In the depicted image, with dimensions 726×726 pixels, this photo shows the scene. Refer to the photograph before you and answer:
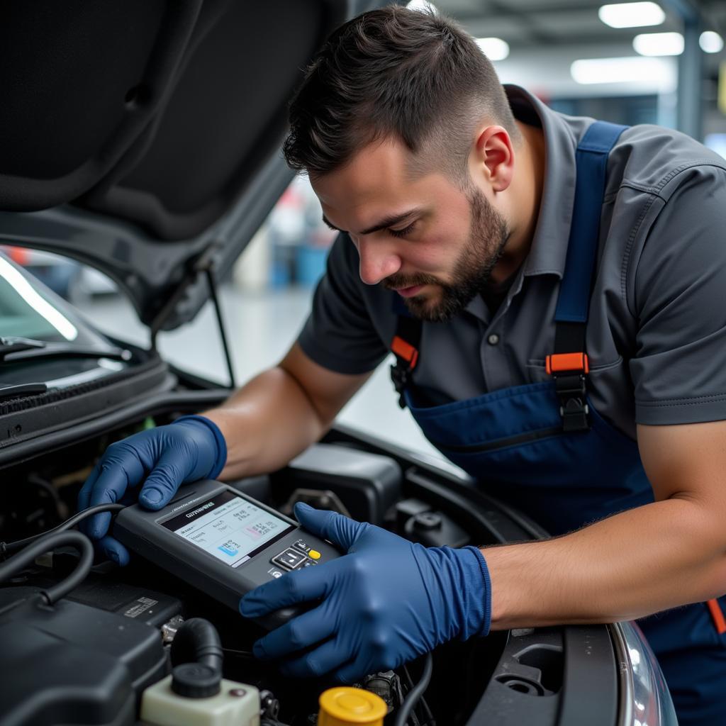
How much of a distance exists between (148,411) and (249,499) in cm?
38

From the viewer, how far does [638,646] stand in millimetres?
859

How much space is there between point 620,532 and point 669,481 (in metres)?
0.10

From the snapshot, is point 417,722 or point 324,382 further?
point 324,382

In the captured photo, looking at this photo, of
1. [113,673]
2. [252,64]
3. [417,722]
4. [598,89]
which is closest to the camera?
[113,673]

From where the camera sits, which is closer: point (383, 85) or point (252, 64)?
point (383, 85)

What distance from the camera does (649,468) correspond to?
0.95 metres

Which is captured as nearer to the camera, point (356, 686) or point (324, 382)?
point (356, 686)

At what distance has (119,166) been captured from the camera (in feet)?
4.17

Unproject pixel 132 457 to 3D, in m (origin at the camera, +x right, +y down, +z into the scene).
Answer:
(-0.30, 0.12, 1.01)

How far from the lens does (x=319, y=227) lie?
1044cm

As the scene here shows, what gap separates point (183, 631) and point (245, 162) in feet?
3.41

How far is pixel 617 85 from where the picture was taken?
35.0ft

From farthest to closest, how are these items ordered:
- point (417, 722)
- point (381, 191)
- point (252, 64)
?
point (252, 64) → point (381, 191) → point (417, 722)

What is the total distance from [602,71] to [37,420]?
35.4 ft

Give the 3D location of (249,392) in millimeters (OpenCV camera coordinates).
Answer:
(-196, 51, 1342)

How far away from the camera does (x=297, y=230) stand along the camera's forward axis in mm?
10008

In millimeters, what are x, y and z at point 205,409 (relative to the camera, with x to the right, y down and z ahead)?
(-291, 86, 1434)

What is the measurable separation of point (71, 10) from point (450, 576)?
0.81m

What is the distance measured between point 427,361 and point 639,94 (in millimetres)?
10744

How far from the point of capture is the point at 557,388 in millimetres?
1041

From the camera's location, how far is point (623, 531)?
34.5 inches

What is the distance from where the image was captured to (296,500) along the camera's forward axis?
1252 millimetres
